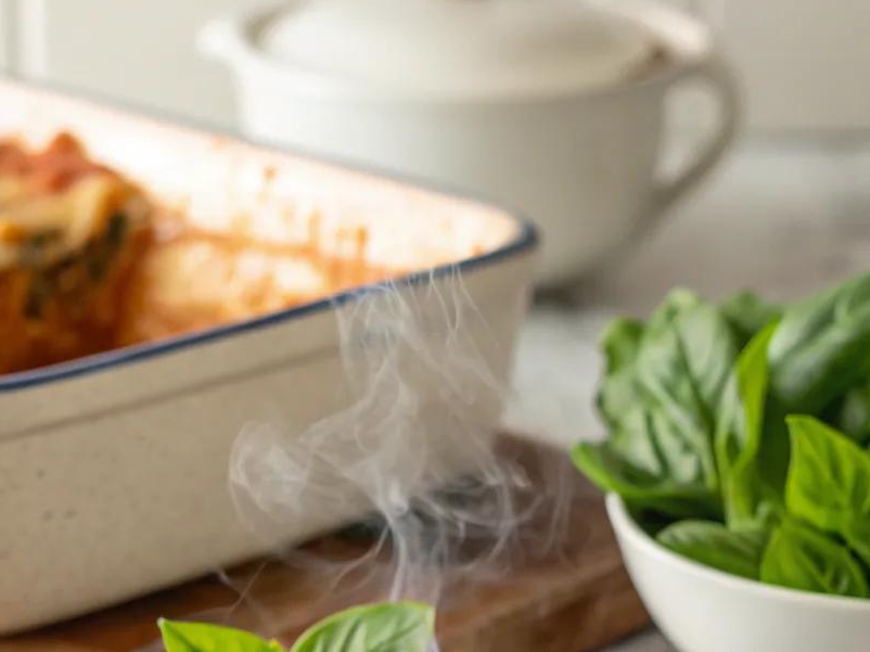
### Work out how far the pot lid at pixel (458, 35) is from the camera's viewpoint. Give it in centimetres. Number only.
141.2

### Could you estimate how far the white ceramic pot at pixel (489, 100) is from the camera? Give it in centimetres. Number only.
139.6

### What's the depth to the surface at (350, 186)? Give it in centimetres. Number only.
124.8

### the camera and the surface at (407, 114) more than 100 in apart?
no

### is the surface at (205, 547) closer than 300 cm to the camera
yes

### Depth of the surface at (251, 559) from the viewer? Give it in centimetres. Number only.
114.4

